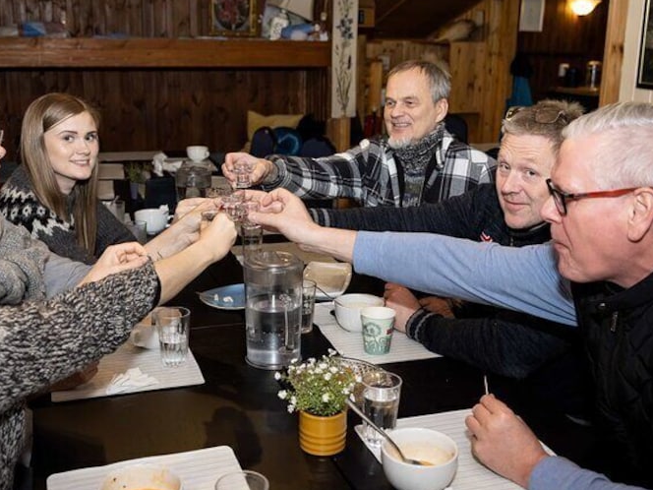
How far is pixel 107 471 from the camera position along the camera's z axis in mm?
1317

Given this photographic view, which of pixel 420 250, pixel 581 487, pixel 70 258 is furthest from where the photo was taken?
pixel 70 258

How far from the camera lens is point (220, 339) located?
1929 mm

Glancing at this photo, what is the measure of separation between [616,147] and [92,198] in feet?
6.36

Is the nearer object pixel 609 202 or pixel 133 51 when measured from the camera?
pixel 609 202

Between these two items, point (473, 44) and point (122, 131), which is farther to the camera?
point (473, 44)

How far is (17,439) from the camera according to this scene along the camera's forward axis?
50.5 inches

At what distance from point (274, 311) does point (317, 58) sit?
180 inches

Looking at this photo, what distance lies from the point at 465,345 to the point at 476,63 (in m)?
7.91

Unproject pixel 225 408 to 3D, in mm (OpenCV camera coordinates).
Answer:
(-209, 340, 1557)

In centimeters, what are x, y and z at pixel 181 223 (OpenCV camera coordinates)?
(-45, -7, 232)

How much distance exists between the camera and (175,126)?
22.3ft

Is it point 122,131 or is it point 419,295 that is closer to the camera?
point 419,295

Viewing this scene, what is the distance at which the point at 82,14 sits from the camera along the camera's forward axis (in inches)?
246

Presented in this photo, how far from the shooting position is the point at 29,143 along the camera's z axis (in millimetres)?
2553

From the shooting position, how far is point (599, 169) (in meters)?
1.28

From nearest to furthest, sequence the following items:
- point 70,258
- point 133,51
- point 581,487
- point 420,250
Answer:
1. point 581,487
2. point 420,250
3. point 70,258
4. point 133,51

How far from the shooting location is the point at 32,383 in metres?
1.13

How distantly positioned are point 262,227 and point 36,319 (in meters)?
1.04

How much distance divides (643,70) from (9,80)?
4934mm

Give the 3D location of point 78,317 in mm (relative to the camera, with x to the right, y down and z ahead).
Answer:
(-398, 116, 1192)

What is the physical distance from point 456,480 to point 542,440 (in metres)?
0.22

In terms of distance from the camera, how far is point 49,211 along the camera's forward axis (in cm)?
246
